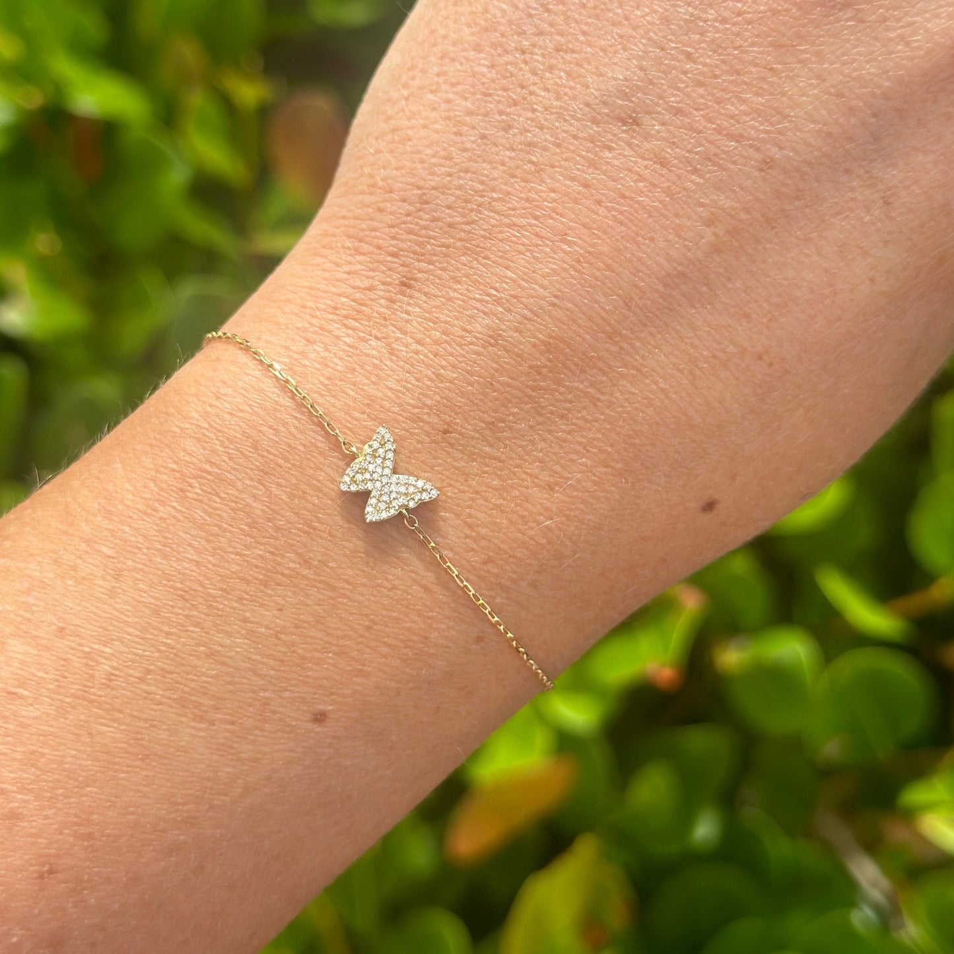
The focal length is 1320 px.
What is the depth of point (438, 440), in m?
0.15
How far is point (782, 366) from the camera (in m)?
0.16
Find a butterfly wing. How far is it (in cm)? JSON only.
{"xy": [397, 496], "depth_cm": 15.0}
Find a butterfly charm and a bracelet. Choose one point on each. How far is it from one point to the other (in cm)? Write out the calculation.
Butterfly charm: pixel (385, 480), depth ~ 14.9 cm
Bracelet: pixel (383, 486), depth ~ 14.9 cm
Gap in the image plane ~ 0.1 cm
Depth gap = 14.9 - 14.9 = 0.0 cm
Distance = sqrt(gap in the image plane**2 + depth gap**2) = sqrt(0.1**2 + 0.0**2) = 0.1 cm
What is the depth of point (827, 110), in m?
0.15
